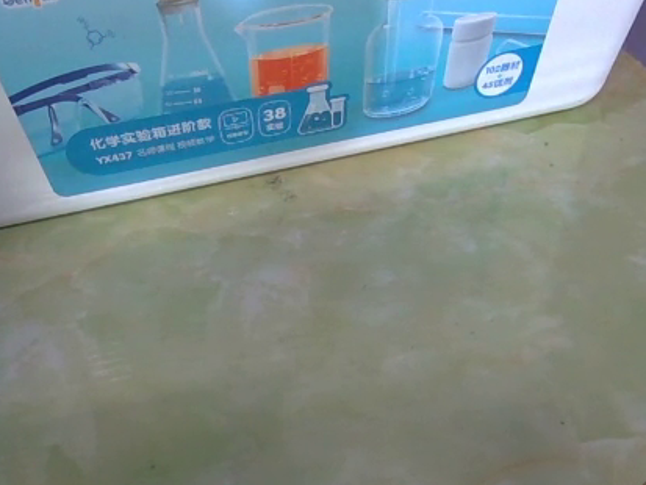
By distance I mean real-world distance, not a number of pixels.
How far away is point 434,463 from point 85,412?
100mm

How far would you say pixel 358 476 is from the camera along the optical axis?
157 millimetres

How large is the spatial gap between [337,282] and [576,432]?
8.6cm

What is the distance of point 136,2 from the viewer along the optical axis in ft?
0.566

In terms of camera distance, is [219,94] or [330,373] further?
[219,94]

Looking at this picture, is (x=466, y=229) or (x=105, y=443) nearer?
(x=105, y=443)

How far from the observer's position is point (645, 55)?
14.83 inches

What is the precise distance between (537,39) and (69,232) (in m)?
0.185

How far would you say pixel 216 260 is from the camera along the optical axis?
213 mm

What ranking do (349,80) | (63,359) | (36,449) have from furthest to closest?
(349,80), (63,359), (36,449)

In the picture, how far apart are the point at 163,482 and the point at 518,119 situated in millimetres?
203

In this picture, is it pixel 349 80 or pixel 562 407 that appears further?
pixel 349 80

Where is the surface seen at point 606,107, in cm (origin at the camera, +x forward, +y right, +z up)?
(27.2, 12.4, 5.9)

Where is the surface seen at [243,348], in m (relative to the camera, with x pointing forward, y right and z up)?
(0.187, -0.025, -0.033)

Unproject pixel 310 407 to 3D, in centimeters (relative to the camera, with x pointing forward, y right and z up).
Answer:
(17.2, -0.4, -4.7)

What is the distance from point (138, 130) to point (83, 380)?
3.26 inches

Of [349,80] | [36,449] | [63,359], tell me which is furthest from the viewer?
[349,80]

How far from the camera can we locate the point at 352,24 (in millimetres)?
198

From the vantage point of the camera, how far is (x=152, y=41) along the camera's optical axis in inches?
7.17

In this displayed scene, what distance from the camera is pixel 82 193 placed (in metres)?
0.217

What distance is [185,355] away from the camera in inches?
7.29

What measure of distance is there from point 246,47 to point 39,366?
11.7 cm

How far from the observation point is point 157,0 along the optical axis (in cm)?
17.4
